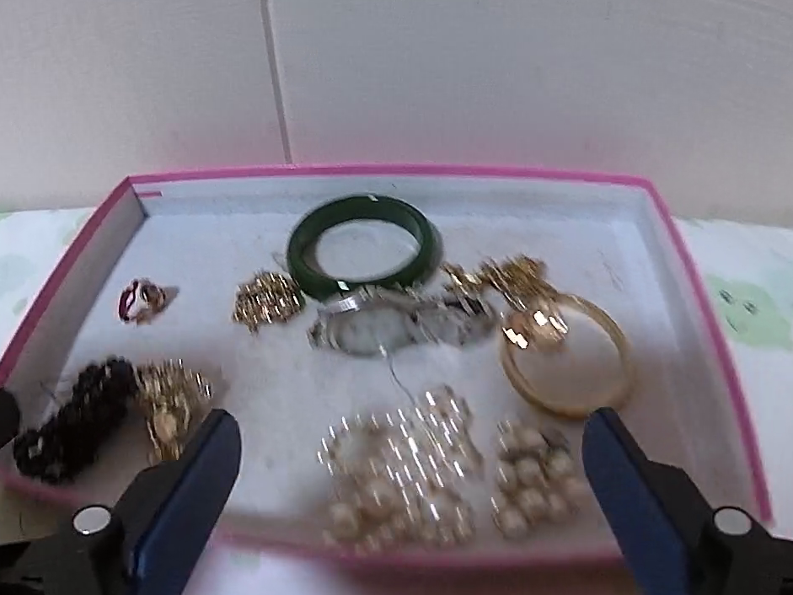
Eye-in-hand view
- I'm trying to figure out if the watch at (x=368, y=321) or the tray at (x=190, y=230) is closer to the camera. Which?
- The watch.
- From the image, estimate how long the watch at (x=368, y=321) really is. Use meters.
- 0.074 meters.
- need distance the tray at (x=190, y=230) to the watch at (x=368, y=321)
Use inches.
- 5.4 inches.
